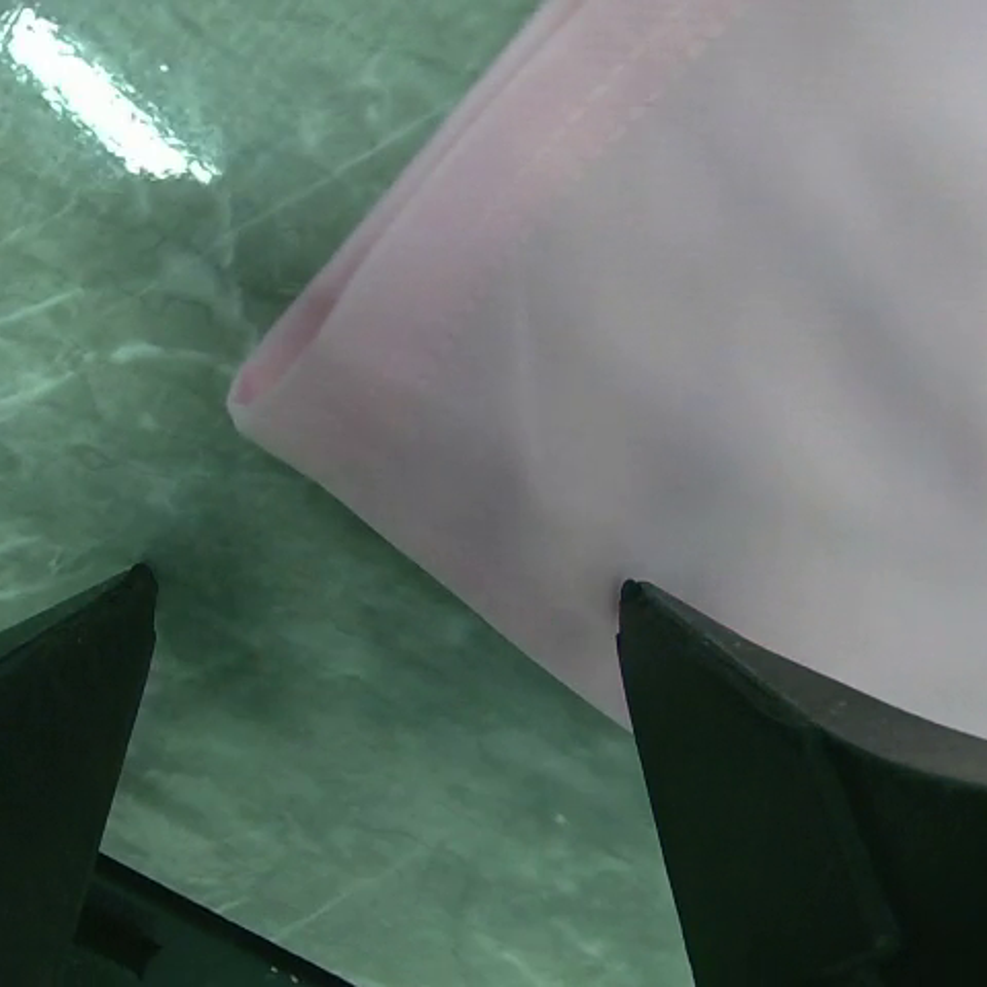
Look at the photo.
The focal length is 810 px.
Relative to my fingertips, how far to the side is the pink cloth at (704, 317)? Maybe 5.2 cm right.
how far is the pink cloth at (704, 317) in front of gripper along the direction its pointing Approx. 2.5 cm.
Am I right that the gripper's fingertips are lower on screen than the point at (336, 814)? No.
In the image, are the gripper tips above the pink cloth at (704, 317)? No.
